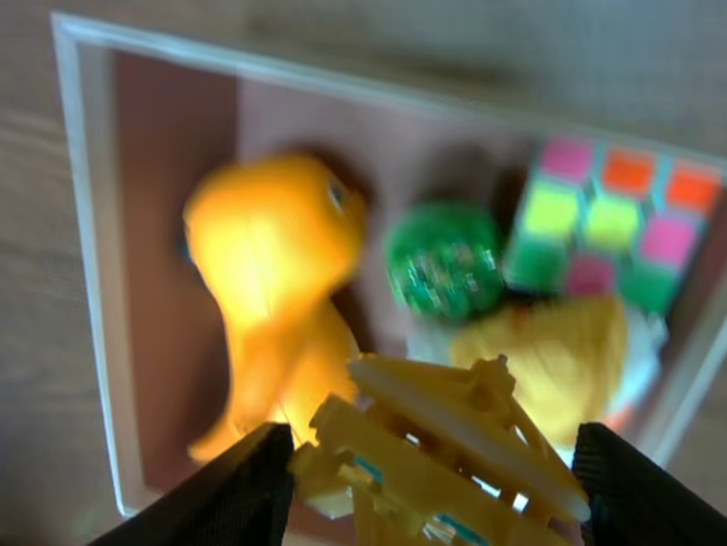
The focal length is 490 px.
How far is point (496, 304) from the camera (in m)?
0.20
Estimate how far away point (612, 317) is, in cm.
14.5
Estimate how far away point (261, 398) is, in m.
0.19
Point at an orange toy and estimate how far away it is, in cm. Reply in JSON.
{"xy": [273, 214], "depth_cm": 17.8}
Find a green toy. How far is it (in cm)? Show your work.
Position in the image: (446, 240)
Endpoints: (440, 203), (448, 319)
Span in the image = sqrt((448 - 440)^2 + (319 - 203)^2) = 116 px
Physical span ≈ 4.8 cm
Depth = focal length * physical span / span in the image = 490 * 4.8 / 116 = 20.3 cm
